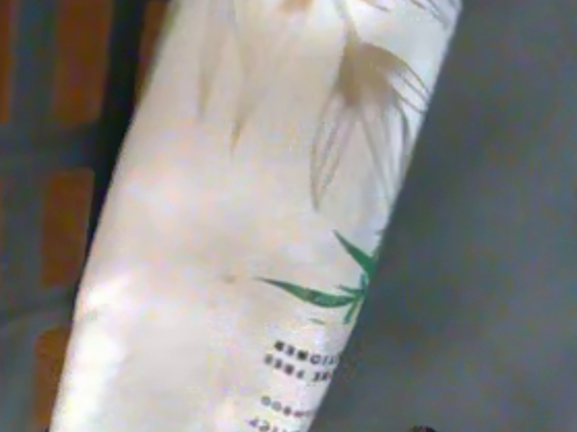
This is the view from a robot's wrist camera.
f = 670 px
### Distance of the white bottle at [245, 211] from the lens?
12.3 cm.

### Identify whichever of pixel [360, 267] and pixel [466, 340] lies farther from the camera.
Pixel [466, 340].

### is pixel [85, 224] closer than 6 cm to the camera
No.

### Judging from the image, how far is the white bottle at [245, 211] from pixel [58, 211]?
4.1 cm.

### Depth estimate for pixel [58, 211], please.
13.5 cm.

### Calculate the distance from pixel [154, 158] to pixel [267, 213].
2.4 cm.

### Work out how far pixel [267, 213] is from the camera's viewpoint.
12.3 cm.

